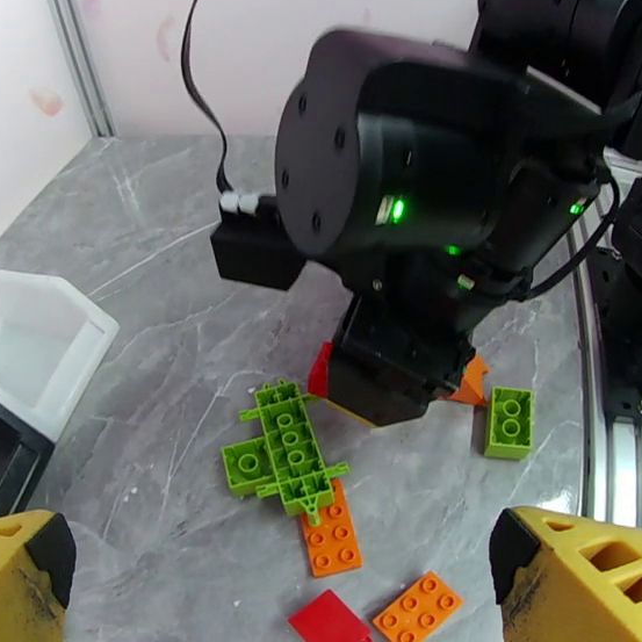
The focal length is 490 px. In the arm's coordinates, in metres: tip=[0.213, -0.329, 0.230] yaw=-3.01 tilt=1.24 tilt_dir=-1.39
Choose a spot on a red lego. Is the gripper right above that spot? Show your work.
Red lego: pixel (325, 621)
Spot straight below the gripper: (333, 622)
Error right in the image ≈ -0.004 m
Error up in the image ≈ 0.001 m
Image right, in the arm's axes = (cos(yaw), sin(yaw)) = (cos(-3.01), sin(-3.01)) = (-0.991, -0.131)
Image up, in the arm's axes = (-sin(yaw), cos(yaw)) = (0.131, -0.991)
Move = error right × image right + error up × image up = -0.004 × (-0.991, -0.131) + 0.001 × (0.131, -0.991) = (0.004, 0.000) m
Target = tip + move = (0.213, -0.329) + (0.004, 0.000) = (0.217, -0.329) m
Length of the move = √(0.004² + 0.000²) = 0.004 m
Lined up (within 0.02 m)? 0.004 < 0.02, so yes
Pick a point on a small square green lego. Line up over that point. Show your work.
Small square green lego: pixel (509, 432)
Spot straight below the gripper: (333, 622)
Error right in the image ≈ 0.132 m
Error up in the image ≈ 0.121 m
Image right, in the arm's axes = (cos(yaw), sin(yaw)) = (cos(-3.01), sin(-3.01)) = (-0.991, -0.131)
Image up, in the arm's axes = (-sin(yaw), cos(yaw)) = (0.131, -0.991)
Move = error right × image right + error up × image up = 0.132 × (-0.991, -0.131) + 0.121 × (0.131, -0.991) = (-0.115, -0.137) m
Target = tip + move = (0.213, -0.329) + (-0.115, -0.137) = (0.098, -0.466) m
Length of the move = √((-0.115)² + (-0.137)²) = 0.179 m
Lined up to begin with (within 0.02 m)? 0.179 ≥ 0.02, so no
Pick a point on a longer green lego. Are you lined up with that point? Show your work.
Longer green lego: pixel (280, 463)
Spot straight below the gripper: (333, 622)
Error right in the image ≈ -0.031 m
Error up in the image ≈ 0.110 m
Image right, in the arm's axes = (cos(yaw), sin(yaw)) = (cos(-3.01), sin(-3.01)) = (-0.991, -0.131)
Image up, in the arm's axes = (-sin(yaw), cos(yaw)) = (0.131, -0.991)
Move = error right × image right + error up × image up = -0.031 × (-0.991, -0.131) + 0.110 × (0.131, -0.991) = (0.045, -0.105) m
Target = tip + move = (0.213, -0.329) + (0.045, -0.105) = (0.258, -0.434) m
Length of the move = √(0.045² + (-0.105)²) = 0.114 m
Lined up (within 0.02 m)? 0.114 ≥ 0.02, so no
